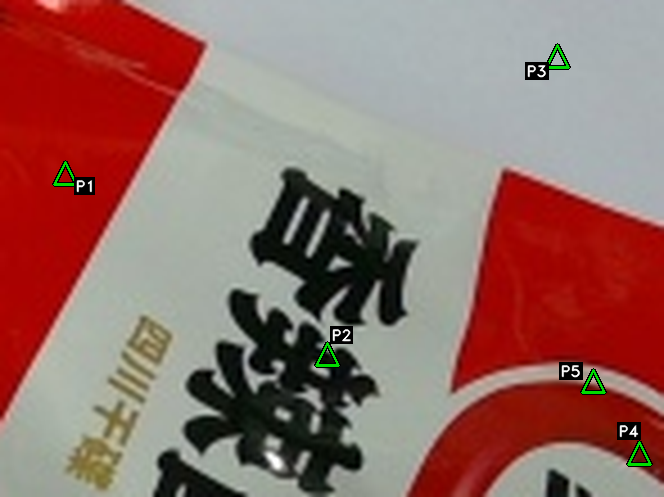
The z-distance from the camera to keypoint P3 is 8 in.
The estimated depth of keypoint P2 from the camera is 6 in.
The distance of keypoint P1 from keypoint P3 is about 4 in.
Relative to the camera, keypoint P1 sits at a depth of 5 in.
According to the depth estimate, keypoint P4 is 6 in from the camera.
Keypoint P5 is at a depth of 6 in.
